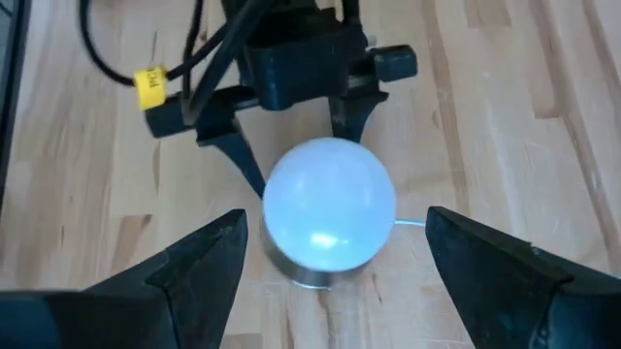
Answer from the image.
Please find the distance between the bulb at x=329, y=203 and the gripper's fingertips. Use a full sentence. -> Right now, the bulb at x=329, y=203 is 21 mm from the gripper tips.
